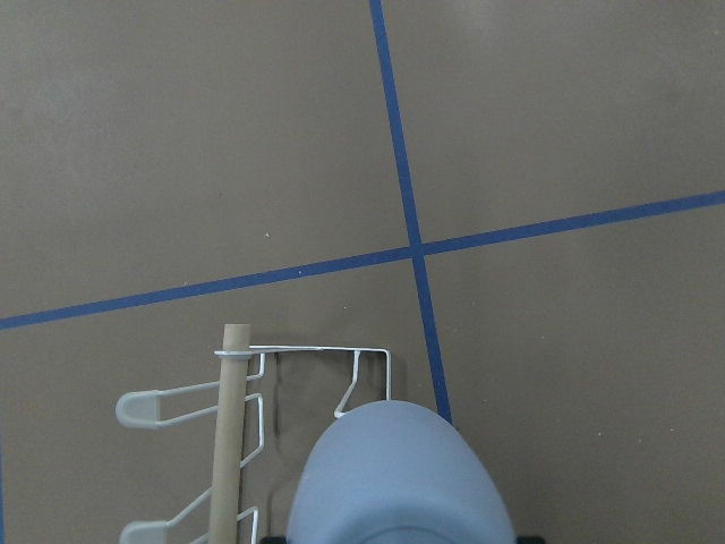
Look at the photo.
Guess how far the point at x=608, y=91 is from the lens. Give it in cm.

~40.8 centimeters

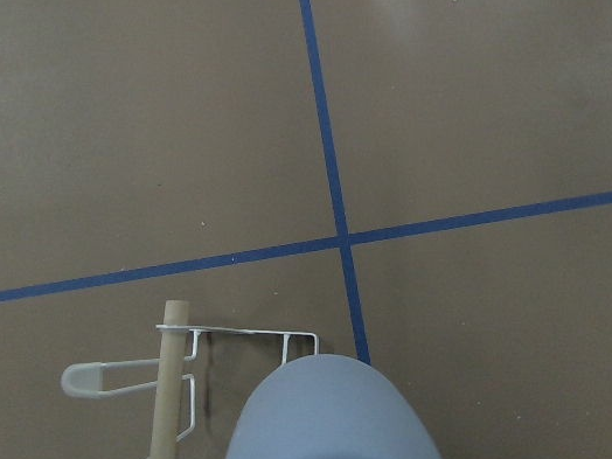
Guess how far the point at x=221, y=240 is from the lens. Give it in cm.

~48.4 centimeters

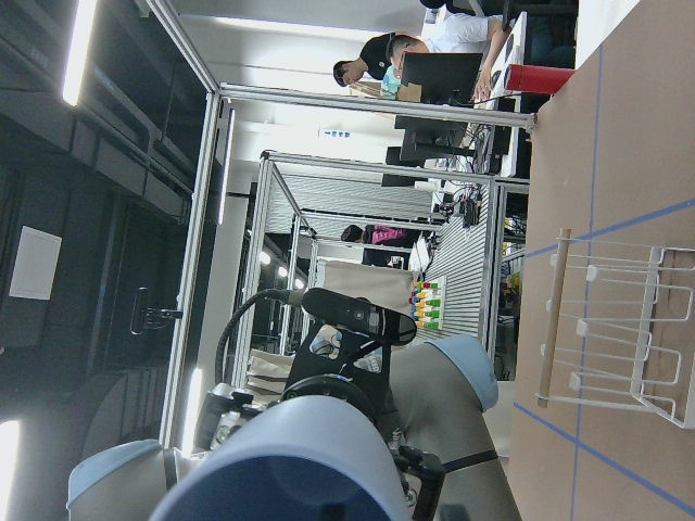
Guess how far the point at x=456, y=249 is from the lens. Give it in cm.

~247.7 centimeters

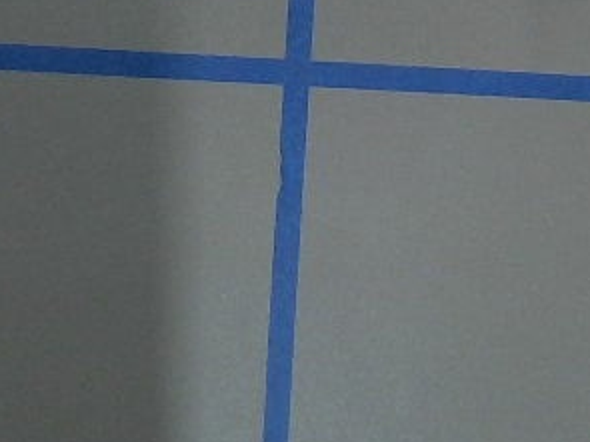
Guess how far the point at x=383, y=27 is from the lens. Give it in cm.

~34.6 centimeters

